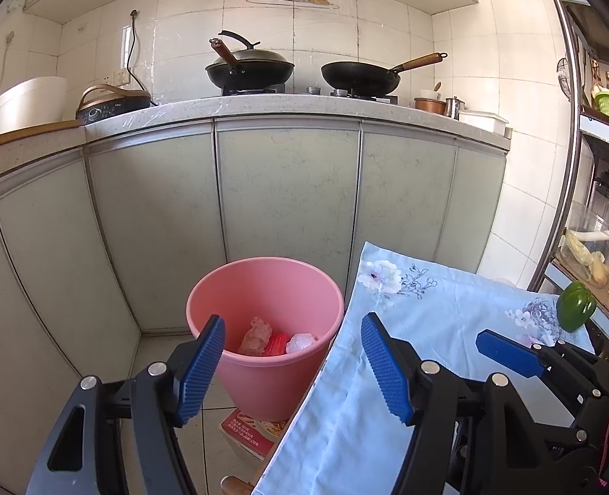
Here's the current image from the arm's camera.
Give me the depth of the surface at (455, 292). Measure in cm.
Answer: 37.6 cm
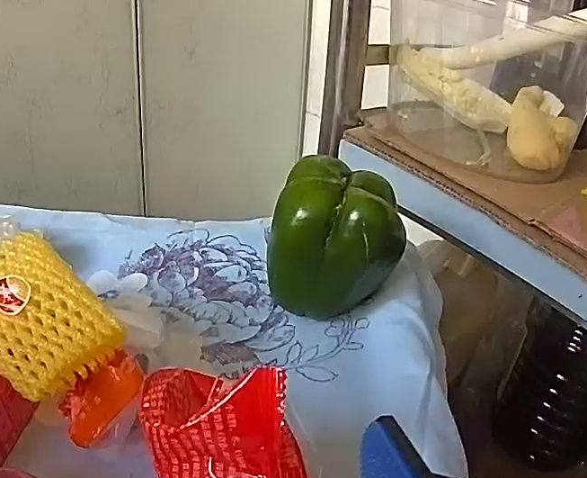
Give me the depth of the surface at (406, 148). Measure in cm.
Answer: 48.2 cm
